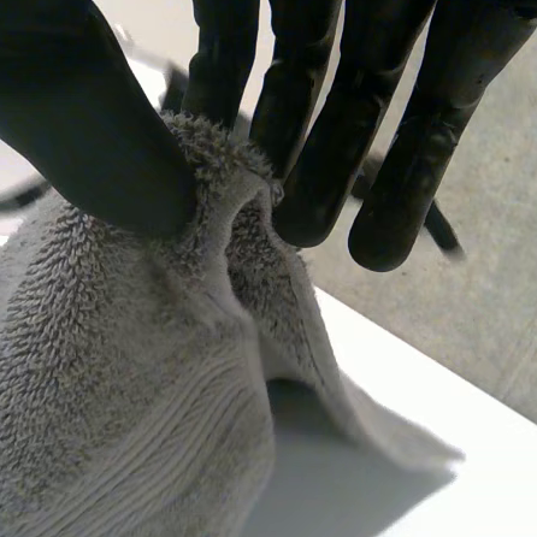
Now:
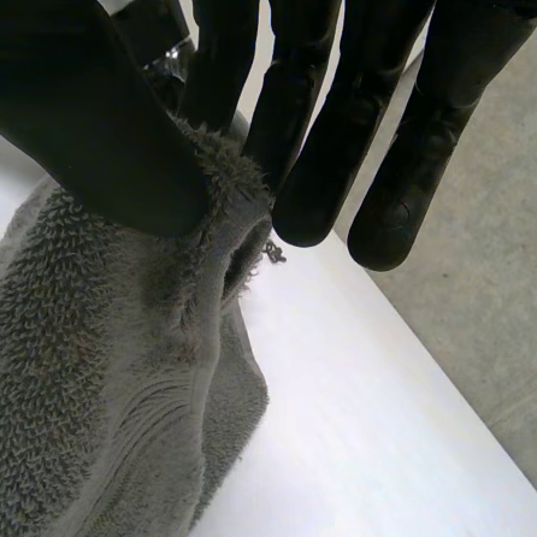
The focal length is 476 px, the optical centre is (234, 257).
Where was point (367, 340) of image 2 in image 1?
[359, 369]
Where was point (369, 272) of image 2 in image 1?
[334, 295]
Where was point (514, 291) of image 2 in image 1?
[470, 266]
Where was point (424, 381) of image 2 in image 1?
[426, 384]
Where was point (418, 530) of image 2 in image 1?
out of view
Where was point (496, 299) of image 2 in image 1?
[457, 278]
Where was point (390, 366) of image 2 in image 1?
[390, 386]
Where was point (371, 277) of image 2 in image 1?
[338, 299]
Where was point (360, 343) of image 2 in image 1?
[353, 377]
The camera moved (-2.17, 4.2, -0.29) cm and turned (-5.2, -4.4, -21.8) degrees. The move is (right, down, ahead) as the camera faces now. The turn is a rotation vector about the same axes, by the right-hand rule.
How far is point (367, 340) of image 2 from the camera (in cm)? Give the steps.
In image 1: (359, 369)
Lens distortion: small
With the camera's turn undone = (359, 369) rotated by (5.2, 4.4, 21.8) degrees = (352, 372)
Shift in y = 372 - 340 = 32 px
Pixels from centre = 372 - 257 = 115 px
Depth = (focal length * move down - pixels from centre * move ahead) / shift = (476 * 4.2 - 115 * (-0.29)) / 32 = (1999.2 - (-33.35)) / 32 = 2032.55 / 32 = 63.5 cm
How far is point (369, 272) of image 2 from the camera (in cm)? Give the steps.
In image 1: (334, 295)
Lens distortion: small
With the camera's turn undone = (334, 295) rotated by (5.2, 4.4, 21.8) degrees = (358, 295)
Shift in y = 295 - 272 = 23 px
Pixels from centre = 295 - 257 = 38 px
Depth = (focal length * move down - pixels from centre * move ahead) / shift = (476 * 4.2 - 38 * (-0.29)) / 23 = (1999.2 - (-11.02)) / 23 = 2010.22 / 23 = 87.4 cm
